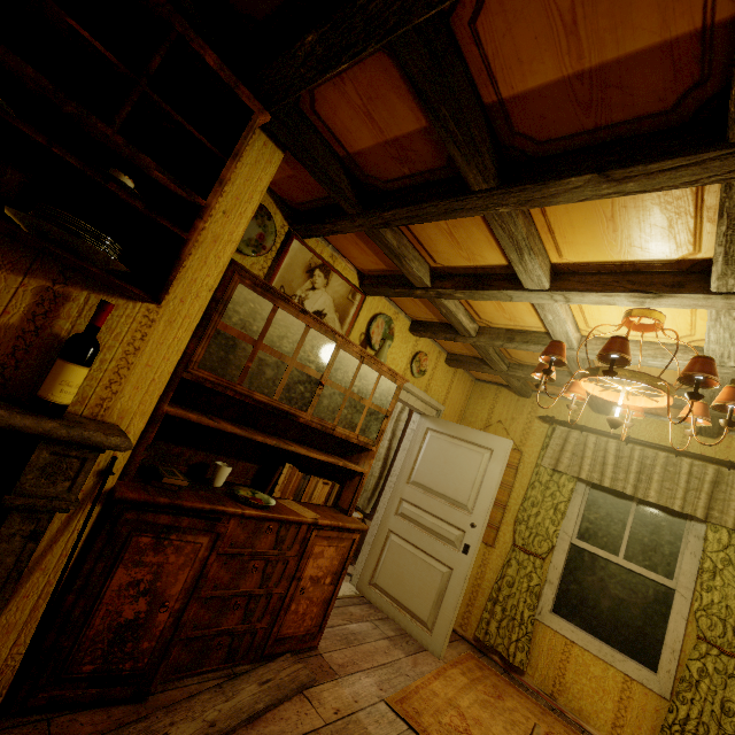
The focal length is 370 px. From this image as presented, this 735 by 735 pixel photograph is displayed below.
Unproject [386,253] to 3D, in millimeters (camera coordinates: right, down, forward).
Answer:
(131, -791, 2545)

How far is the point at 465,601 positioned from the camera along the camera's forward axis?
4.14m

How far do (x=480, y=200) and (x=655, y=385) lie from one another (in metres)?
1.35

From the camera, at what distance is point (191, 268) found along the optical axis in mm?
1756

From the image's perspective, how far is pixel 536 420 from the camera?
4.43 meters

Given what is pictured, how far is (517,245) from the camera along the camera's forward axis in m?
1.92

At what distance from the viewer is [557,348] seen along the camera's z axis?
212 cm

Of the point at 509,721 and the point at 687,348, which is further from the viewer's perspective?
the point at 509,721

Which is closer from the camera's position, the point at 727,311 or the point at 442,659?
the point at 727,311

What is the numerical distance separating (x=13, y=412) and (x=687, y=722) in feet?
15.4

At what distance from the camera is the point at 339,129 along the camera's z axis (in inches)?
71.0

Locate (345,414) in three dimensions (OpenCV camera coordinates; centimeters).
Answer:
(-17, 35, 280)

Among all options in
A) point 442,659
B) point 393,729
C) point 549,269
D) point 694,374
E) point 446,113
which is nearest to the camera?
point 446,113

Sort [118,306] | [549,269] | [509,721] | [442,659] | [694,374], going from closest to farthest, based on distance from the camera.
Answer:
[118,306]
[694,374]
[549,269]
[509,721]
[442,659]

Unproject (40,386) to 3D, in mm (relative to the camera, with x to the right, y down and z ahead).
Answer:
(-1199, 70, 1349)

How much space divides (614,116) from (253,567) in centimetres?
277

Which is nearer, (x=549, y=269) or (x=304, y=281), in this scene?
(x=549, y=269)

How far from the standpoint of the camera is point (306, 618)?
104 inches

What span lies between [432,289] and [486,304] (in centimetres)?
49

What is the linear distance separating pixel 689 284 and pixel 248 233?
98.9 inches

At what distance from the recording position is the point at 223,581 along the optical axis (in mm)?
2113

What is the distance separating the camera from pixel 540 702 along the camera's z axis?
336cm

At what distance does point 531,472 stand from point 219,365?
3701 millimetres
